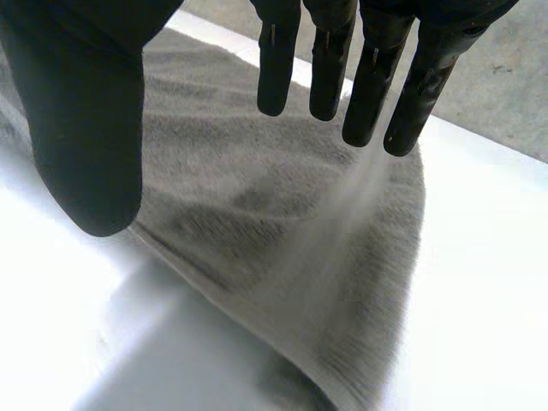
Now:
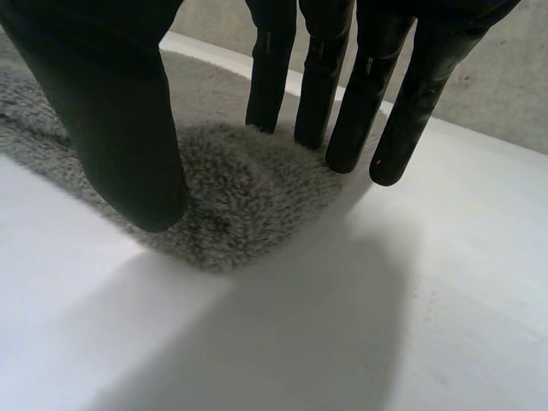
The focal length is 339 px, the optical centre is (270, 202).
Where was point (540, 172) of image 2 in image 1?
[429, 134]
